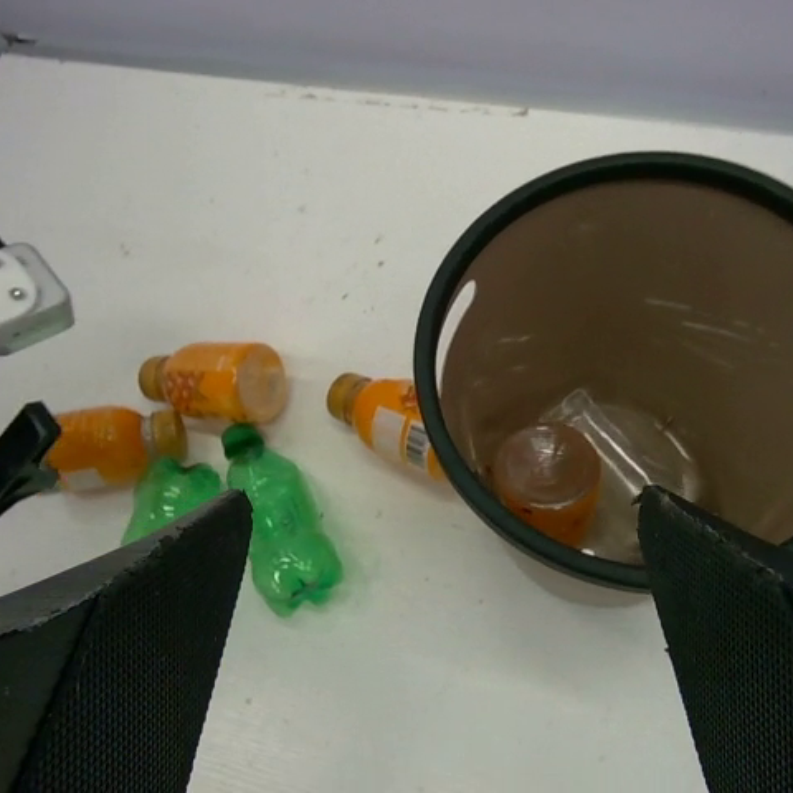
Query: If the picture were rotated 90 degrees to the left, would the orange bottle @ (109, 445) sit above or below the green bottle @ (296, 569)? Return JSON.
Result: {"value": "below"}
Query: With a gradient filter shading the lower part of the frame, which of the green bottle @ (296, 569) or the cap @ (242, 438) receives heavier shading? Return JSON.
Result: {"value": "the green bottle"}
Query: If the cap @ (242, 438) slid into the orange bottle @ (109, 445), which way would the orange bottle @ (109, 445) get knocked from the camera's view, right or left? Return JSON.
Result: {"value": "left"}
Query: If the gripper moved a little to the right in this view, would it get closer to the green bottle @ (296, 569)? Return JSON.
Result: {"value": "no"}
Query: For someone behind the camera facing the same way, is the cap @ (242, 438) on their right-hand side? Return JSON.
Result: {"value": "no"}
